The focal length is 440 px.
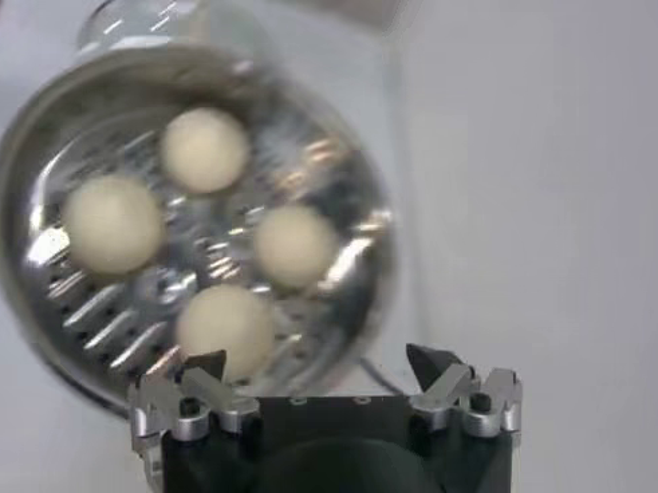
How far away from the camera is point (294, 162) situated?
445 millimetres

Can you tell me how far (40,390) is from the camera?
407mm

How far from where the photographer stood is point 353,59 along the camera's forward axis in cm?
78.0

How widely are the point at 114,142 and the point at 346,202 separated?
0.215 m

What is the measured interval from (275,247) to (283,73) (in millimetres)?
414

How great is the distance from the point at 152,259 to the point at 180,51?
17.2 cm

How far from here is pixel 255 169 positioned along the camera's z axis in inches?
17.12

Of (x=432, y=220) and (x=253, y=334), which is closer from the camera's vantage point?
(x=253, y=334)

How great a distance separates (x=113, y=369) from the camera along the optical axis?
311mm

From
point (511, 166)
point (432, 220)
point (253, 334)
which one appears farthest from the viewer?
point (432, 220)

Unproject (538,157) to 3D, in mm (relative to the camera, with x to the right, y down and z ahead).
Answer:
(230, -98, 505)

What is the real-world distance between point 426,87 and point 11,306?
2.128 feet

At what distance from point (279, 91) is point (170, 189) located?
13.2 cm

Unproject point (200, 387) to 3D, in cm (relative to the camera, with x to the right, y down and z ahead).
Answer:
(-4.8, 5.3, 16.2)

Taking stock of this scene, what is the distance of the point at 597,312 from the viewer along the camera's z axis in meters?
0.416

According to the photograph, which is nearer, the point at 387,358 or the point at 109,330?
the point at 109,330

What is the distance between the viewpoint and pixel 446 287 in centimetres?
60.9

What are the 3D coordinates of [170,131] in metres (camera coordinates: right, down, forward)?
(-0.138, -0.099, 0.376)

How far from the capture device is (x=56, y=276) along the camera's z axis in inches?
12.51

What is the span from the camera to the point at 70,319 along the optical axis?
1.017 feet

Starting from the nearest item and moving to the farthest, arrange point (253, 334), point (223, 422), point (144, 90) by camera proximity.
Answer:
point (223, 422), point (253, 334), point (144, 90)

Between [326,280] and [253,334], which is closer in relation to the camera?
[253,334]

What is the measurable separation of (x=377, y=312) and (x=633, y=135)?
0.943ft
